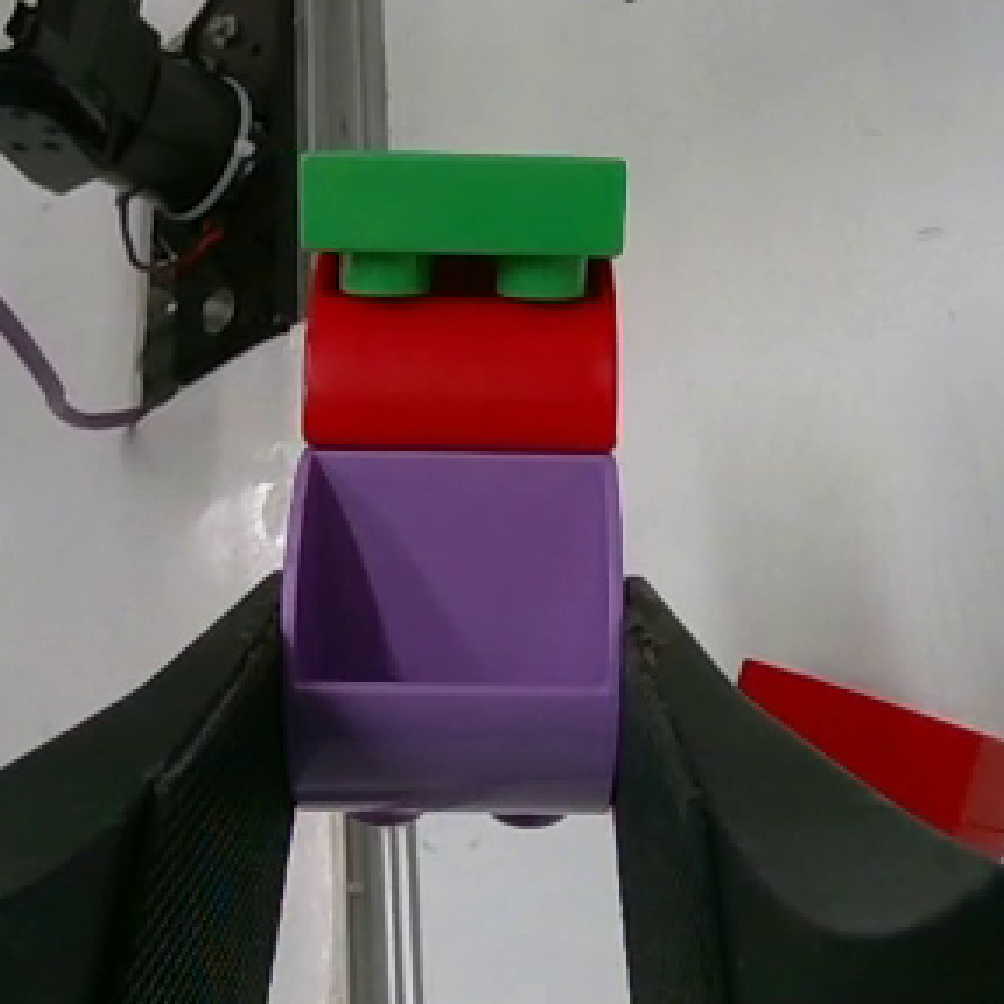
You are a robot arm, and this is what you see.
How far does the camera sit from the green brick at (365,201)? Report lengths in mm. about 134 millimeters
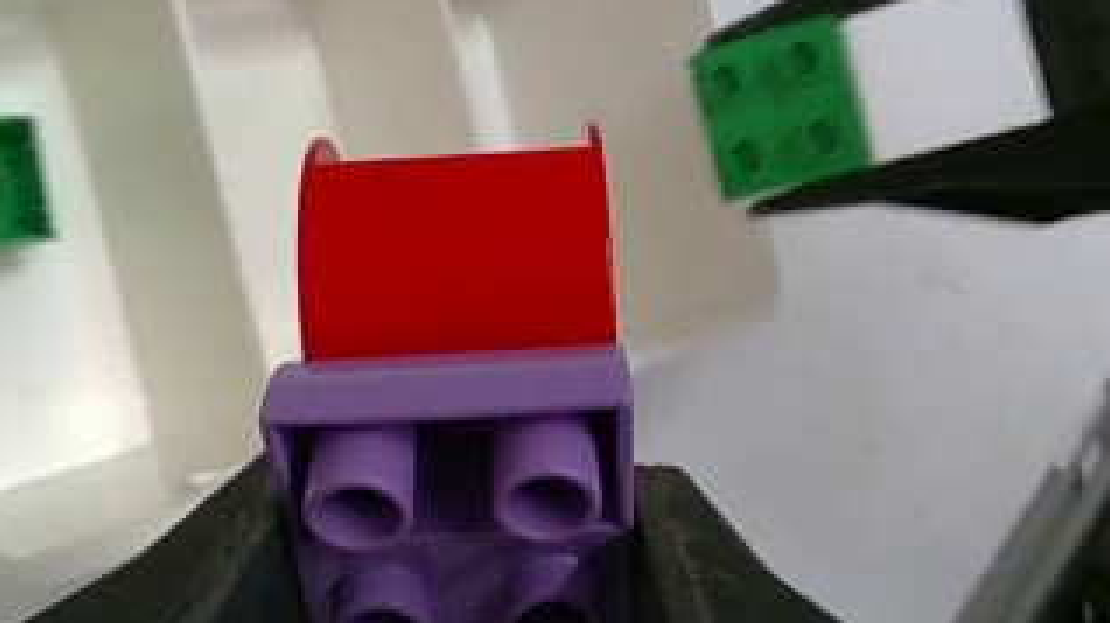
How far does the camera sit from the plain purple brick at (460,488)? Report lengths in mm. about 133 millimeters
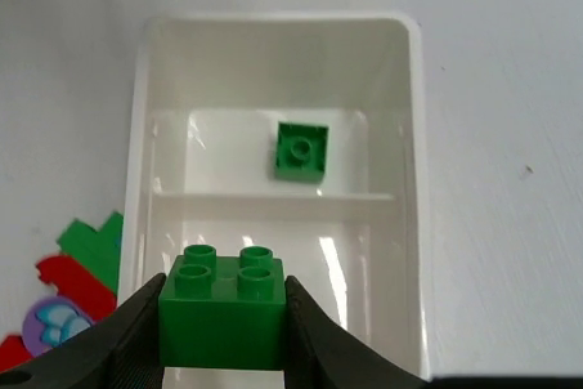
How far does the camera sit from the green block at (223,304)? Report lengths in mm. about 121 millimeters
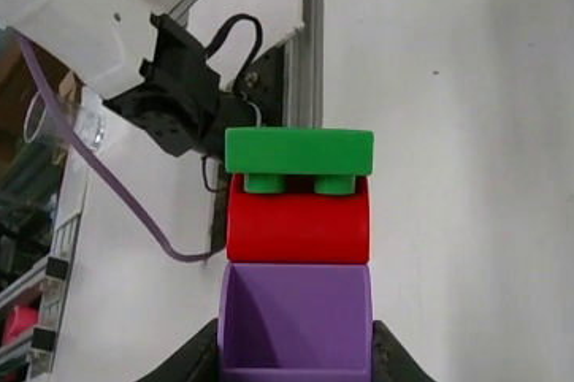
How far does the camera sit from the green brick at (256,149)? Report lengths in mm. about 134 millimeters
